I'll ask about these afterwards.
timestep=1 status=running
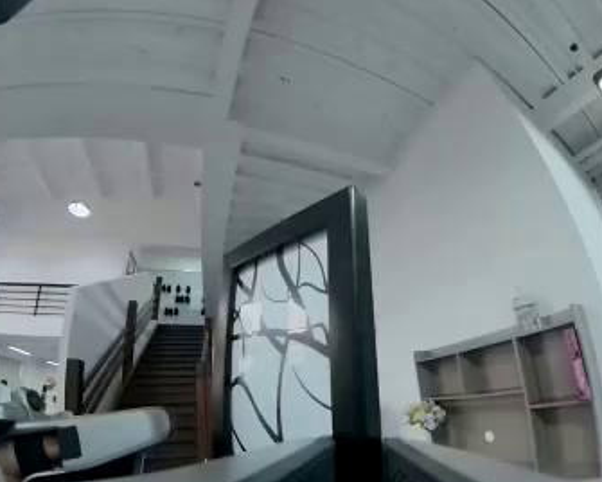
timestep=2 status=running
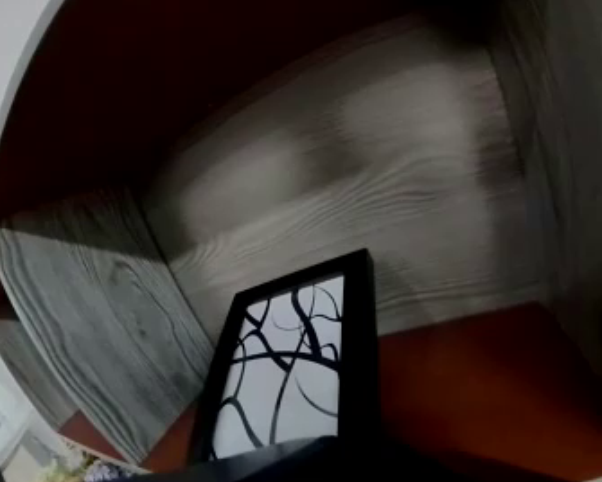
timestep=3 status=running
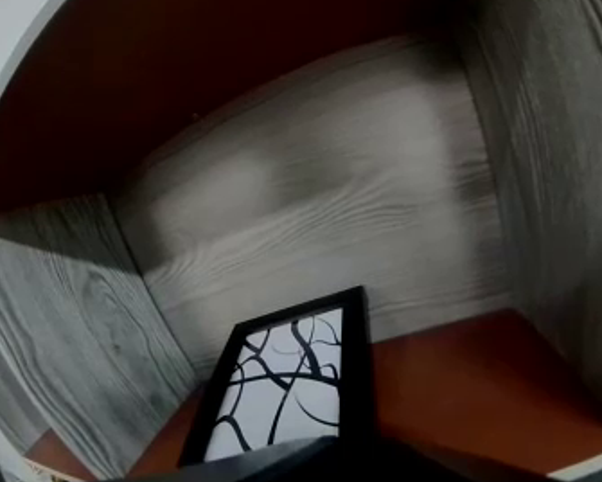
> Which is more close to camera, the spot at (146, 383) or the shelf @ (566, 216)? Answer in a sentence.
When the spot at (146, 383) and the shelf @ (566, 216) are compared by distance to the camera, the closer is the shelf @ (566, 216).
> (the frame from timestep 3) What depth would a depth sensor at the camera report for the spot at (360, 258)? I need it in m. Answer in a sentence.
The distance between the lens and the spot at (360, 258) is 0.18 meters.
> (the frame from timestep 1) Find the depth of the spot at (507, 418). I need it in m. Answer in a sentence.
The depth of the spot at (507, 418) is 0.75 meters.
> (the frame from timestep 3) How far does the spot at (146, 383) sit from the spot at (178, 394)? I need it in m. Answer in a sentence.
The segment joining the spot at (178, 394) and the spot at (146, 383) has a length of 0.03 meters.
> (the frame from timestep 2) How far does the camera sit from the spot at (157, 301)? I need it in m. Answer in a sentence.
From where the picture was taken, the spot at (157, 301) is about 0.23 meters away.
